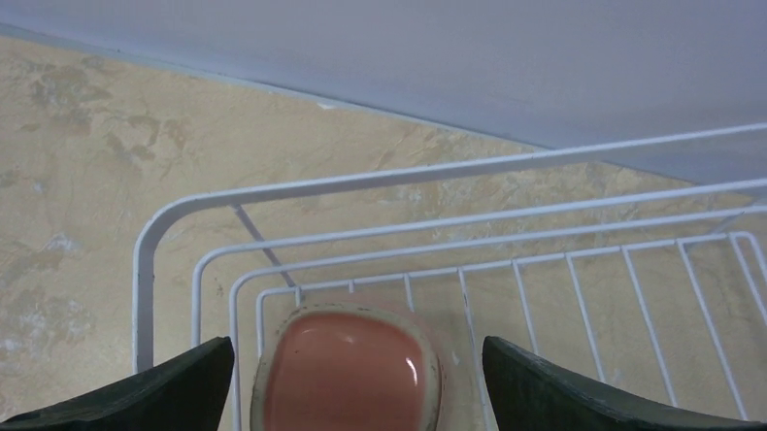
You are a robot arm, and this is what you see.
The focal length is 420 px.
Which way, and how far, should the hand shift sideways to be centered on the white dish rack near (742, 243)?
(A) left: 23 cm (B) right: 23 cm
(B)
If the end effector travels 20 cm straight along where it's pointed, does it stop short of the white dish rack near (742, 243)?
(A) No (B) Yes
(A)
